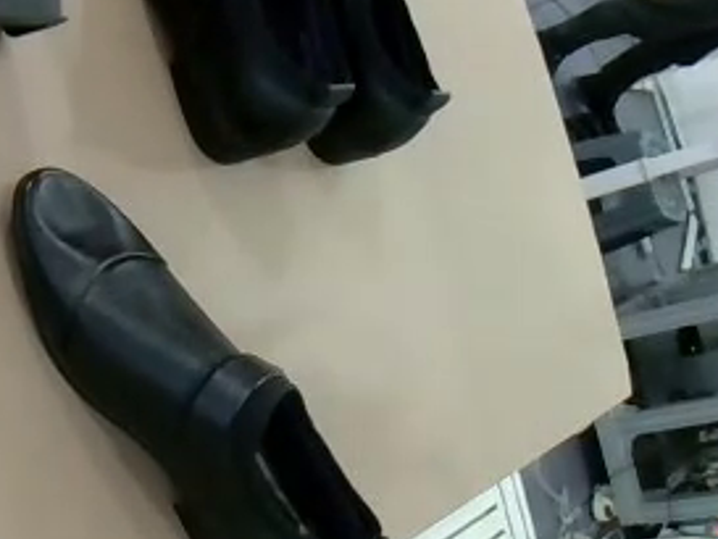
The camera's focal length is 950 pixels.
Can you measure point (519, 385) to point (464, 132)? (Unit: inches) 9.3 in
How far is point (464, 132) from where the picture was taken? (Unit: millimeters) 875 mm
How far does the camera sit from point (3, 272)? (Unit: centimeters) 47.8 cm
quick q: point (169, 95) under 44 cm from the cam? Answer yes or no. No
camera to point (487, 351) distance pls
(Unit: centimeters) 82.0 cm
